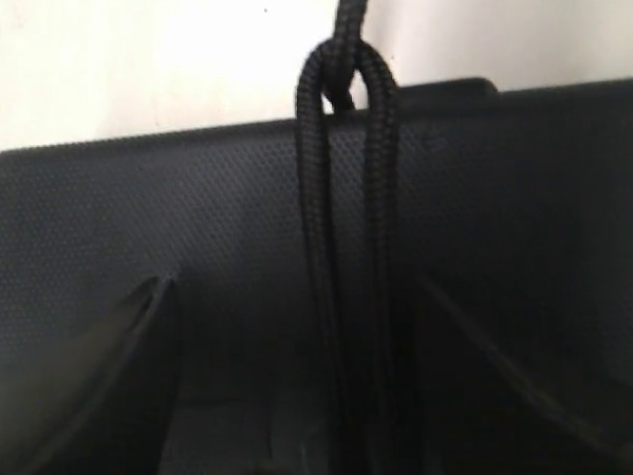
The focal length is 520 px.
Before grasping the case at column 116, row 221, what lateral and vertical alignment move is needed? Reply in plain English.
To aim the arm at the case at column 116, row 221, jog it 4.6 cm left and 2.0 cm up.
Along the gripper's forward direction, how far do the fingertips have left to the case at column 116, row 221? Reply in plain English.
Along where the gripper points, the separation between its tips and the case at column 116, row 221 is 2.1 cm.
